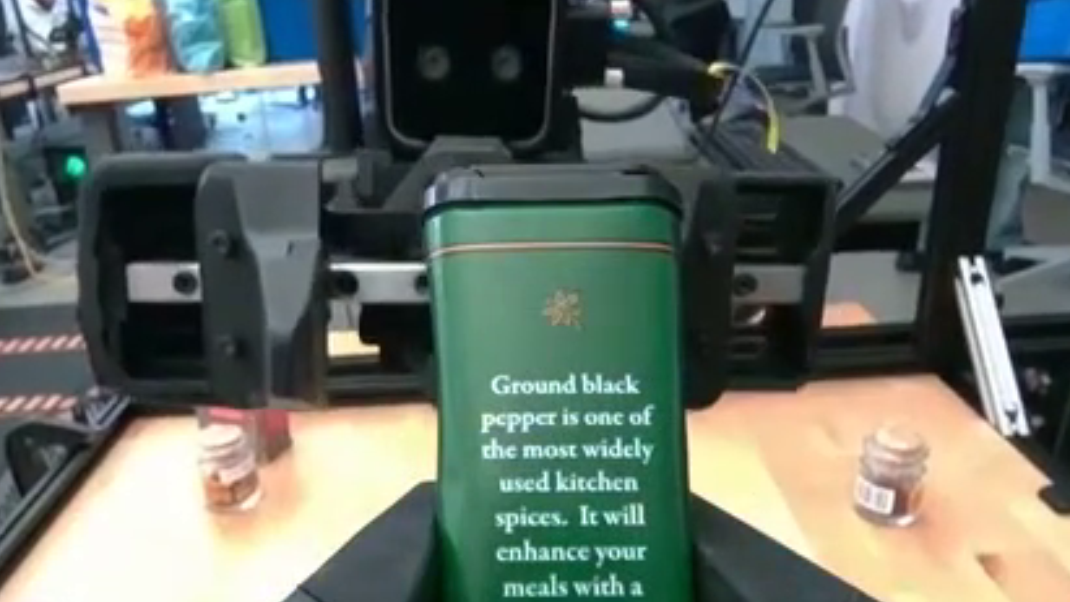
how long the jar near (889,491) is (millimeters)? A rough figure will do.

about 65 millimetres

